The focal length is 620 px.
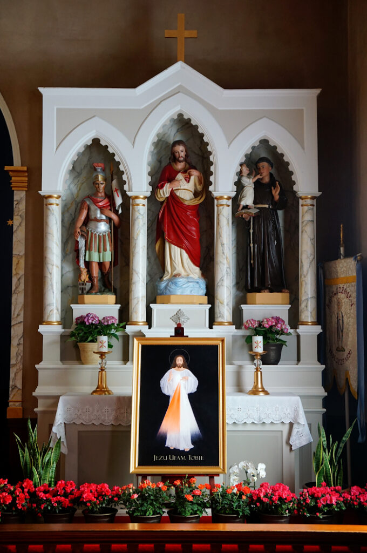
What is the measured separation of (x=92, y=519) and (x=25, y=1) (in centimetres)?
605

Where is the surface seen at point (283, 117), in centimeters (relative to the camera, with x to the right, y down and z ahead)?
(108, -171, 667)

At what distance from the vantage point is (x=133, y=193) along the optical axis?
6.57 m

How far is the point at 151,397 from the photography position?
543cm

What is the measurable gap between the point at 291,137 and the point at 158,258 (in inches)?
77.0

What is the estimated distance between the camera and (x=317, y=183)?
6535 millimetres

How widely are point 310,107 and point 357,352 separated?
2662 mm

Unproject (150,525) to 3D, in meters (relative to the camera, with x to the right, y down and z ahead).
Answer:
(-0.18, 1.34, 3.32)

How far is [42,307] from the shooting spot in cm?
719

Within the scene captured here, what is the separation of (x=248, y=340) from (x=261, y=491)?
252cm

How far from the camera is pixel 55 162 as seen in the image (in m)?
6.63

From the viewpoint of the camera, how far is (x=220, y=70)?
7.34m

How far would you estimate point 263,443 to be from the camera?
584 cm

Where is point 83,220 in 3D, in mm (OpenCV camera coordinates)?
(-1090, -608, 6730)

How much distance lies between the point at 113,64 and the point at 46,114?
1.22 meters

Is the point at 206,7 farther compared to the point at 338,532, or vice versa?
the point at 206,7

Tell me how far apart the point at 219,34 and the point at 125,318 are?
3.56 m

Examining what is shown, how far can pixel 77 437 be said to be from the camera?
5871 millimetres

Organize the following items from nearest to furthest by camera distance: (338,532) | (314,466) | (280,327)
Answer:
1. (338,532)
2. (314,466)
3. (280,327)

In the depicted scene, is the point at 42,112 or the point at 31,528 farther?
the point at 42,112

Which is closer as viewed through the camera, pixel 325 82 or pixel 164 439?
pixel 164 439

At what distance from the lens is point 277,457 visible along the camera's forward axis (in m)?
5.80

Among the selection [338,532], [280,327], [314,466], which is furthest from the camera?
[280,327]
